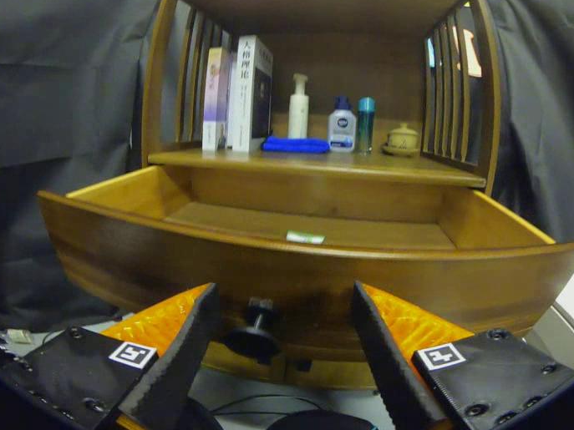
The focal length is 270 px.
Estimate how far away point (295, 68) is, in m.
0.64
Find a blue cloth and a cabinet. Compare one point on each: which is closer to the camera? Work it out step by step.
Blue cloth: pixel (294, 144), depth ≈ 53.0 cm
Cabinet: pixel (319, 118), depth ≈ 66.3 cm
Comparison: 53.0 < 66.3
Closer: blue cloth
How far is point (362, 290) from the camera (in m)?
0.13
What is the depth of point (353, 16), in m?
0.49
